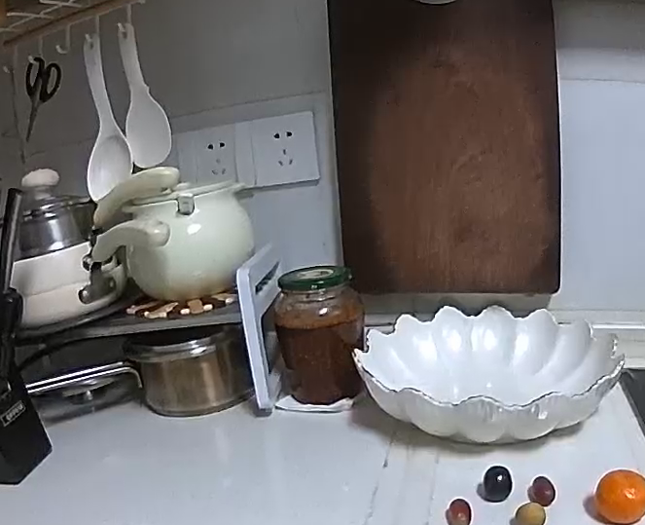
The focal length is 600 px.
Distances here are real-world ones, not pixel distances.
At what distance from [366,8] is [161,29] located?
0.29 m

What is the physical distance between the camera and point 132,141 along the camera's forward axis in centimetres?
71.5

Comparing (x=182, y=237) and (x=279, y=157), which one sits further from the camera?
(x=279, y=157)

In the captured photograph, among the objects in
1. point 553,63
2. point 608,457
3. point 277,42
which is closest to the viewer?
point 608,457

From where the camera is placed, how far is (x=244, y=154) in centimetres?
78.1

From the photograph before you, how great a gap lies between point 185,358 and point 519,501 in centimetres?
39.0

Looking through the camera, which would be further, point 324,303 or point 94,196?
point 94,196

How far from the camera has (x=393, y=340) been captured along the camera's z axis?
0.69 meters

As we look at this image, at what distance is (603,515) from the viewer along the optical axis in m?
0.39

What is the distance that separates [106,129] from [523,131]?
0.50 m

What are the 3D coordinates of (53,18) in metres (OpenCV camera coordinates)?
(-0.356, -0.342, 0.700)

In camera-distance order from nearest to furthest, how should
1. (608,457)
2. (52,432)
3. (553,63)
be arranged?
1. (608,457)
2. (553,63)
3. (52,432)

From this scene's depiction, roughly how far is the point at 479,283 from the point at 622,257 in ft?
0.62

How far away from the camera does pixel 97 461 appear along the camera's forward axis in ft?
1.96

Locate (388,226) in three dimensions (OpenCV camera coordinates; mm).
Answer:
(79, -45, 729)

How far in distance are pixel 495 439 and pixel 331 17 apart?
0.52 meters

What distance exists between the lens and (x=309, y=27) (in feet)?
2.39

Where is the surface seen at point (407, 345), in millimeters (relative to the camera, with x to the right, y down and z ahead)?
(99, 97, 694)

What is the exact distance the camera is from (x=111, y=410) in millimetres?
736

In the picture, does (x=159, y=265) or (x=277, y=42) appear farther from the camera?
(x=277, y=42)

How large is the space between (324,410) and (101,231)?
1.137ft

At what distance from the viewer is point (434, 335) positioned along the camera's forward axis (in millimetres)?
717

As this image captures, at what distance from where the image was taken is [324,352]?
644mm
